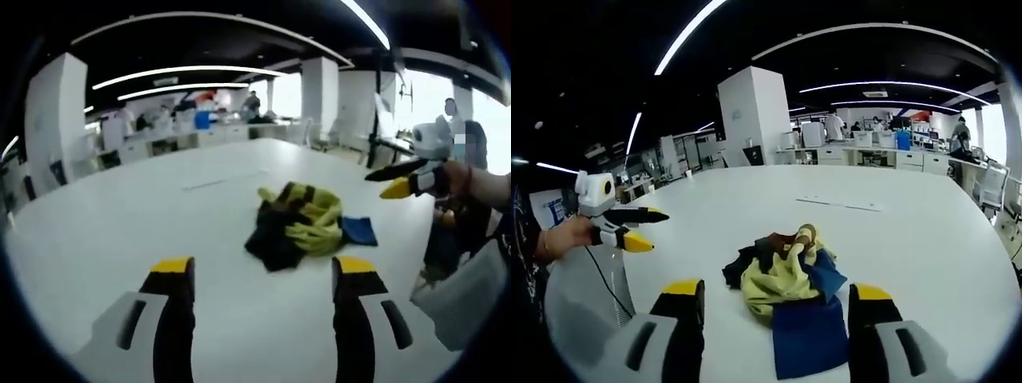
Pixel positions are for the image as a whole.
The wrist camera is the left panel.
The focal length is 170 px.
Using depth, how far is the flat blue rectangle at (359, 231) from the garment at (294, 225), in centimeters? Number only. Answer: 15.5
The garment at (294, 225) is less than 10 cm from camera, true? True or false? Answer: False.
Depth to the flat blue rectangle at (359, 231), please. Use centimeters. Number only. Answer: 31.1
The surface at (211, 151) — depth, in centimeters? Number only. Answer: 95.1
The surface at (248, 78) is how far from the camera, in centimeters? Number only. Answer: 585.6
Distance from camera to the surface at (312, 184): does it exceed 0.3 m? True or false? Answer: True.
